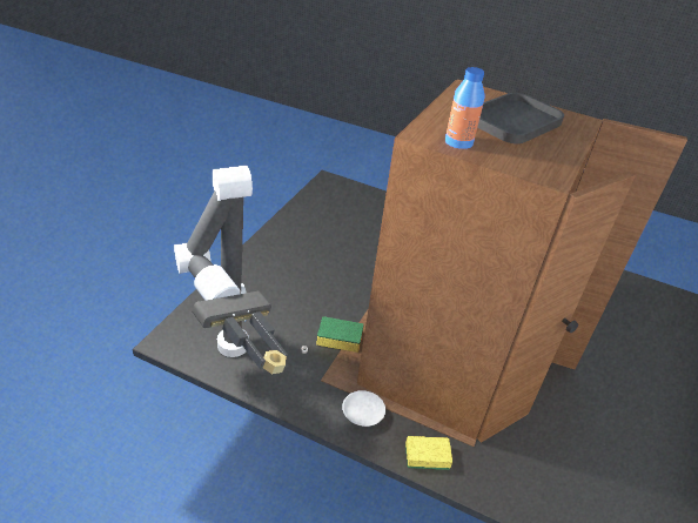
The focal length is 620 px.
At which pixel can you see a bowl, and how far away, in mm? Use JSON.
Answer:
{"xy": [363, 408], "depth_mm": 1465}

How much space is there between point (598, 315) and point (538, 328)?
1.188 ft

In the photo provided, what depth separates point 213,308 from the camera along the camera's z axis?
3.871 ft

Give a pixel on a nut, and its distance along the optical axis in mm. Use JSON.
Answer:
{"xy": [277, 362], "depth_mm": 1157}

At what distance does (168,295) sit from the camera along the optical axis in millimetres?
2780

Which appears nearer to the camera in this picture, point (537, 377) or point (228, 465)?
point (537, 377)

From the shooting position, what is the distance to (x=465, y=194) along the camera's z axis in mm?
1095

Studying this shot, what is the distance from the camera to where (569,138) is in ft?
3.824

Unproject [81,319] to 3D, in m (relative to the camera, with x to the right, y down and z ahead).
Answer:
(-1.136, 0.245, 2.621)

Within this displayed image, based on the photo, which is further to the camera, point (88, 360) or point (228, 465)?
point (88, 360)

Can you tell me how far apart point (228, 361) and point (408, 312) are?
0.508 metres

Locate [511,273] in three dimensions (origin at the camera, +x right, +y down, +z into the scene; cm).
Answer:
(29.8, 2.2, 113.8)

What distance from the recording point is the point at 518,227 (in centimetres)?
108.1

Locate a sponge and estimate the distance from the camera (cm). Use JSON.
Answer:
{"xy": [340, 334], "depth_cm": 159.9}

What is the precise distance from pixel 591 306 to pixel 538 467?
402 millimetres

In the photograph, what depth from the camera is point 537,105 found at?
1244 millimetres

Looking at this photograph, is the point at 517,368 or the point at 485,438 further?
the point at 485,438

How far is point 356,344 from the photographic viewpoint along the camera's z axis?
5.208 ft

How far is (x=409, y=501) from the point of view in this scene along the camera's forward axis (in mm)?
2113

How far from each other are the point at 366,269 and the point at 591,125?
83.3 centimetres
